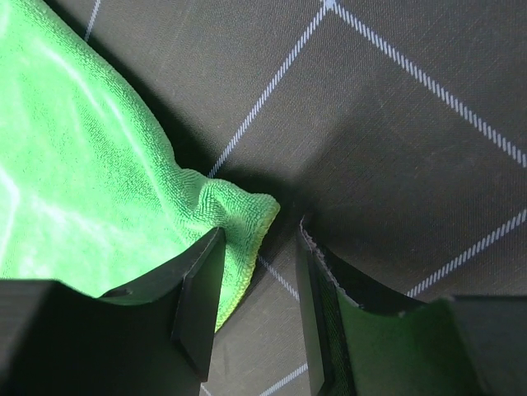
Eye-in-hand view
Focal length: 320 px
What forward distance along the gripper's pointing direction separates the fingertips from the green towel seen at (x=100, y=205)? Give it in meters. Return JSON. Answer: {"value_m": 0.034}
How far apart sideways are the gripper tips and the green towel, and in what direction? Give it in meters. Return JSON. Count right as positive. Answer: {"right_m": -0.093}
